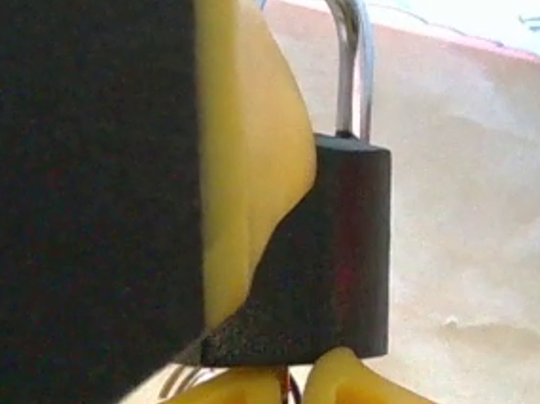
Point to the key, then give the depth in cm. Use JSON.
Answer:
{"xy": [287, 378], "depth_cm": 8.8}

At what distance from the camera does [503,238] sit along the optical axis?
0.144 meters

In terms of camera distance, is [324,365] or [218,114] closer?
[218,114]

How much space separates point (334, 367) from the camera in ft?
0.293

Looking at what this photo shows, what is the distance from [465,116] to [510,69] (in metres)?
0.013

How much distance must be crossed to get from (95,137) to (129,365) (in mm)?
15

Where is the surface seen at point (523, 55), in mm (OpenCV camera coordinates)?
(49, -28, 143)

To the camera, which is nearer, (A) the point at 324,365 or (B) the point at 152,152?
(B) the point at 152,152

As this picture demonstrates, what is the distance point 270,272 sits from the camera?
0.085 meters

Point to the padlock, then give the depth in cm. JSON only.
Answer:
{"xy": [338, 245], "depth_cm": 8.8}

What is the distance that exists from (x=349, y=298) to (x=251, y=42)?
39 millimetres

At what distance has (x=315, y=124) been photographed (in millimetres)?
140

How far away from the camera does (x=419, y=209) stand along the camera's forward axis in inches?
5.61

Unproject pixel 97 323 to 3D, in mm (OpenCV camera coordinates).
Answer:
(-11, 7, 47)

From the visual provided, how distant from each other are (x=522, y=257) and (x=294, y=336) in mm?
73

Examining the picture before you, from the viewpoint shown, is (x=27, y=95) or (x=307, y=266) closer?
(x=27, y=95)

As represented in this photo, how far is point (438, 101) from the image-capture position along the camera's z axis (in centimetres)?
14.2

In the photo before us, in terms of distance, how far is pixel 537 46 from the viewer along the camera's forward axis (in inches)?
5.25

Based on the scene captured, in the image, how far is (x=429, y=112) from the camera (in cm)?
14.2
